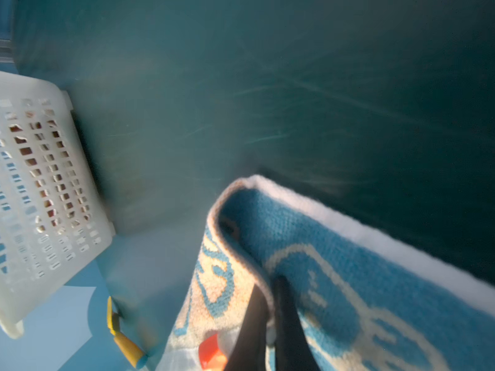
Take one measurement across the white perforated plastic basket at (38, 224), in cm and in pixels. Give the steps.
Real size ≈ 20.9 cm
Edge pixels: (39, 80), (39, 303)
Apparent size = 303 − 80 = 223 px
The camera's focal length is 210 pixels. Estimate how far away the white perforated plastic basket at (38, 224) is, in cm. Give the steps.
Distance from the camera = focal length × real size / apparent size = 210 × 20.9 / 223 = 19.7 cm
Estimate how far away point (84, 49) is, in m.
0.159
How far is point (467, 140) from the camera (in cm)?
4.4
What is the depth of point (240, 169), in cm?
9.1
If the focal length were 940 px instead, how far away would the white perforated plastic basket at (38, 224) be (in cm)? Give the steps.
Distance from the camera = focal length × real size / apparent size = 940 × 20.9 / 223 = 88.1 cm
